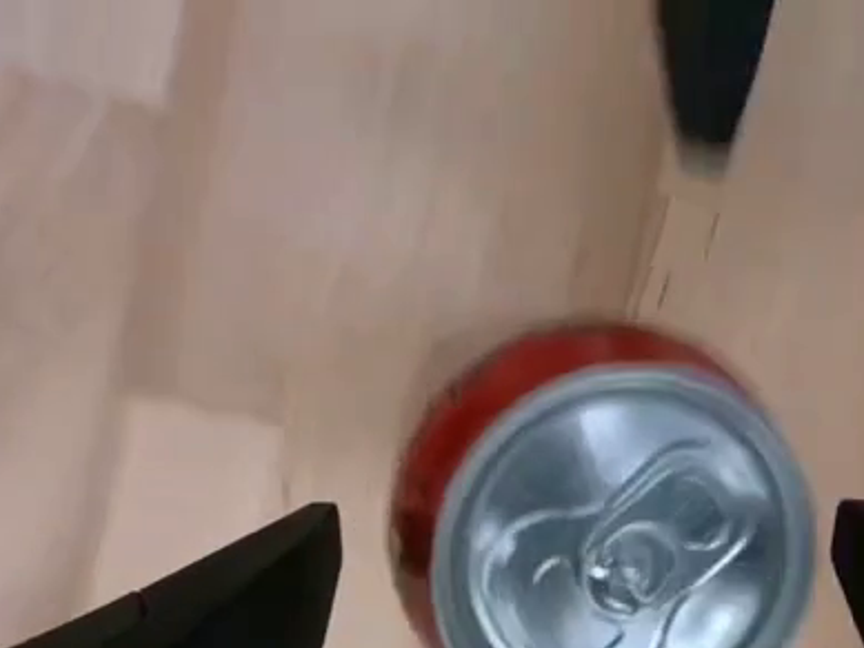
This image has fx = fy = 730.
Operator: Tell me the gap between the fingertips and the can at (605, 518). Use cm. Number only.
Robot: 1.5
